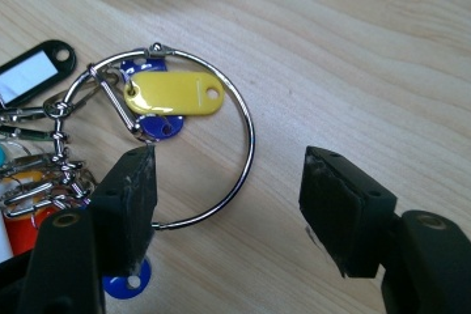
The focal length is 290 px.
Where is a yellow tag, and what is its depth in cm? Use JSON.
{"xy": [161, 93], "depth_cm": 13.4}
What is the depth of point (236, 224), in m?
0.137
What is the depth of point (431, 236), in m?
0.061
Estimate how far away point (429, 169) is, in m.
0.146
